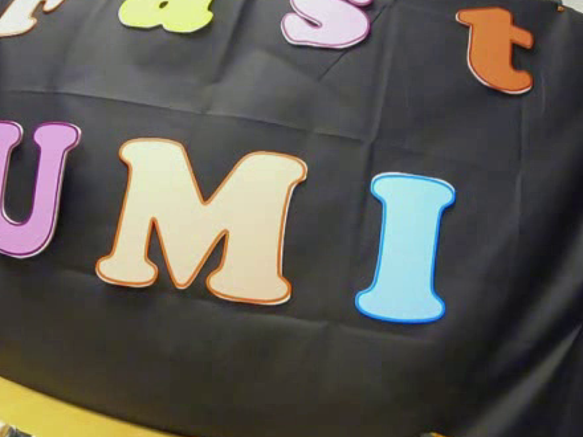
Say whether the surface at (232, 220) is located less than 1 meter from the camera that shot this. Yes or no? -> yes
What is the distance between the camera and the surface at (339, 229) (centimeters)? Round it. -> Approximately 77 centimeters.
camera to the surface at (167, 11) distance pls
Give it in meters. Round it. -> 0.84 meters or so.
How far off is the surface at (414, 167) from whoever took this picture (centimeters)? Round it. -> It's about 79 centimeters away.
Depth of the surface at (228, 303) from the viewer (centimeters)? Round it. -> Depth: 74 centimeters.
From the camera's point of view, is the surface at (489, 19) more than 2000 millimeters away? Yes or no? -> no
